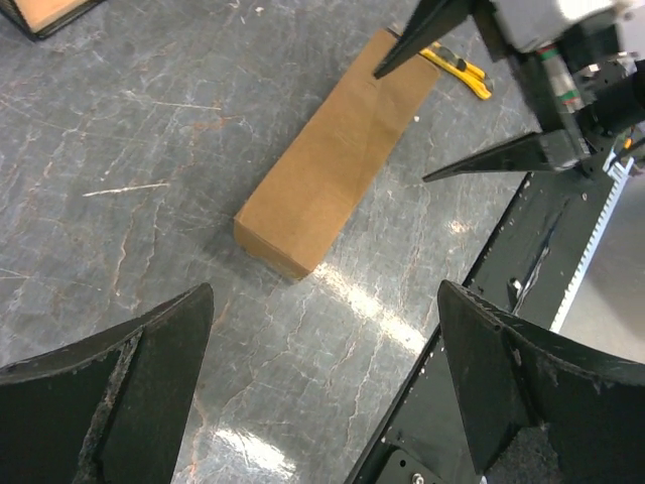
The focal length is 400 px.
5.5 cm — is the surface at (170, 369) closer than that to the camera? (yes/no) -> No.
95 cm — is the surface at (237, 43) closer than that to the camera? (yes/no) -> Yes.
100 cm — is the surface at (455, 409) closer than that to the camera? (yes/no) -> Yes.
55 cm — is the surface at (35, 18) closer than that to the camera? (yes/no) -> Yes.
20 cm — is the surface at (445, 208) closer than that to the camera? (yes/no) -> No.
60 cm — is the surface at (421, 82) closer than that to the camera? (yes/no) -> Yes.
